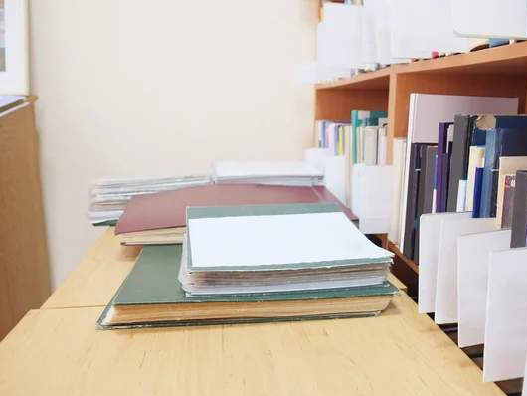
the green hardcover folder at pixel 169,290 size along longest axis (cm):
43.3
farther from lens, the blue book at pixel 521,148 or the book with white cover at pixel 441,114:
book with white cover
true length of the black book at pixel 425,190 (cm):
19.6
